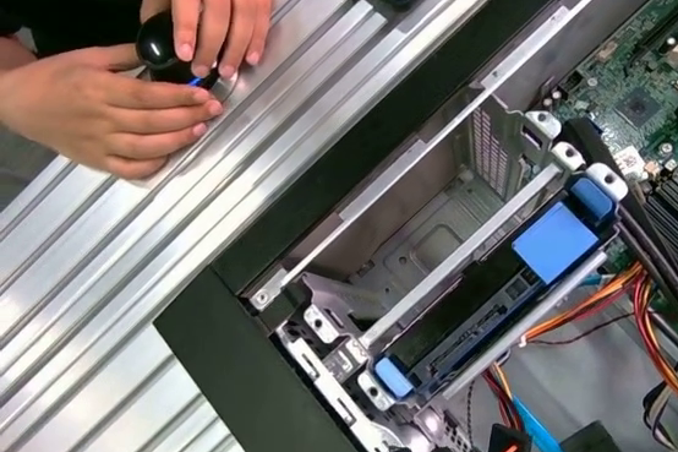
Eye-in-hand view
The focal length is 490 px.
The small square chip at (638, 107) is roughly 2.2 cm across.
